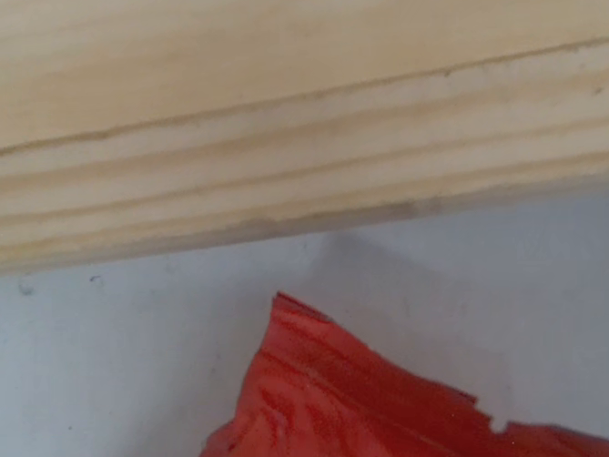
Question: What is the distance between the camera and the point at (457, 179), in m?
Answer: 0.096

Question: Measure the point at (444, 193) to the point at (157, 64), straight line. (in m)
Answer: 0.056

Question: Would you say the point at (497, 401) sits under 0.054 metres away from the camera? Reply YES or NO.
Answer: NO

